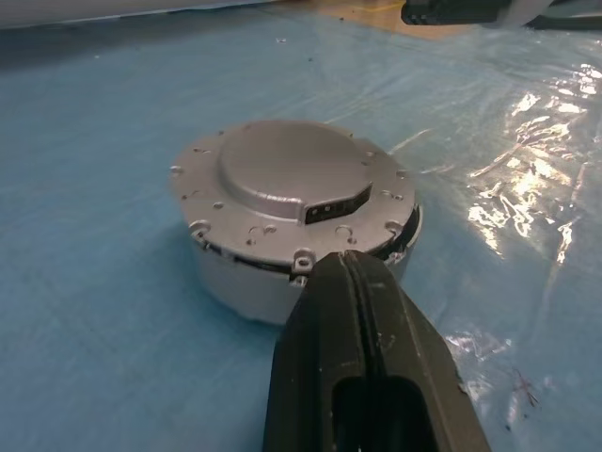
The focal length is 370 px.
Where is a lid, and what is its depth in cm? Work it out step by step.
Location: (292, 174)
Opposite edges: (176, 193), (414, 193)
Size in pixels = 414 - 176 = 238 px
Physical size ≈ 8.4 cm
Depth = focal length · physical size / size in pixels = 370 · 8.4 / 238 = 13.1 cm
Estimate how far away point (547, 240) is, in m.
0.189
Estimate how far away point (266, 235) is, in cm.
11.5
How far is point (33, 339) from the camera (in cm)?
12.5
